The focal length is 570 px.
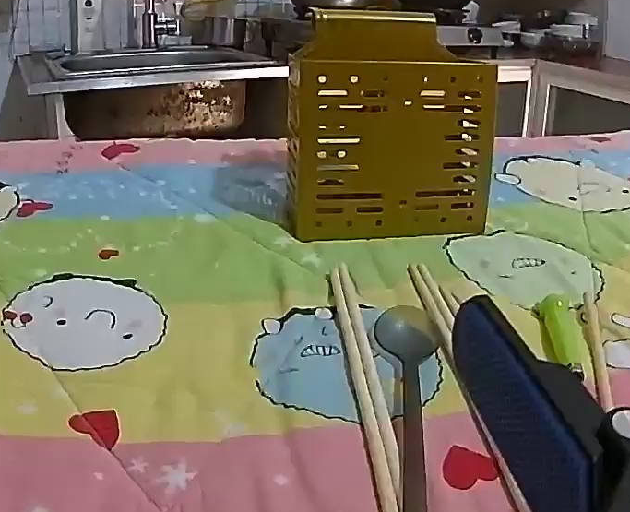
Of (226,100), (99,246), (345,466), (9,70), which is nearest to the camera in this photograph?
(345,466)

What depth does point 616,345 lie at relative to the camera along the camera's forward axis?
0.294m

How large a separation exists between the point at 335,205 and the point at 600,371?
0.219 meters

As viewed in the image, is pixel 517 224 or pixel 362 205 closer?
pixel 362 205

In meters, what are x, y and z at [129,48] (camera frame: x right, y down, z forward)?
(-0.539, -0.603, 1.528)

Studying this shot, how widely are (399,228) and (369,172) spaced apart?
0.050 meters

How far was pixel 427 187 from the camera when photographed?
0.414m

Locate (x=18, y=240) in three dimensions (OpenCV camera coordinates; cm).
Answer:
(-20.8, -0.5, 36.6)

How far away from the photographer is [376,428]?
0.781ft

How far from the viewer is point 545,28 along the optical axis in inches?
79.98

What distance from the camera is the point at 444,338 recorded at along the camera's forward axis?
0.992 feet

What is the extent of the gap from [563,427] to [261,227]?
353 mm

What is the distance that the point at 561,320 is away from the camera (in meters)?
0.308

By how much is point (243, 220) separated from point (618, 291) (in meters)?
0.277

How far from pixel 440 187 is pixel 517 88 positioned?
1.472 metres

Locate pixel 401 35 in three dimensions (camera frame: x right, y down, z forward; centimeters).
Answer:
(7.5, -17.6, 44.0)

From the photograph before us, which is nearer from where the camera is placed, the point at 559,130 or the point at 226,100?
the point at 226,100

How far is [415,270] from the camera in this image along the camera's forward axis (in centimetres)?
36.8

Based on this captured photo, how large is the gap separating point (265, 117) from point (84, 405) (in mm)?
1205

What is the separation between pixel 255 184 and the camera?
1.630ft

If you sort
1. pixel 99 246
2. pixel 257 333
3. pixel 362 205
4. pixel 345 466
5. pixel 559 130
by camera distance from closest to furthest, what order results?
pixel 345 466, pixel 257 333, pixel 99 246, pixel 362 205, pixel 559 130

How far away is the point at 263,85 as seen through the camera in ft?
4.351

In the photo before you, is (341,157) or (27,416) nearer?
(27,416)
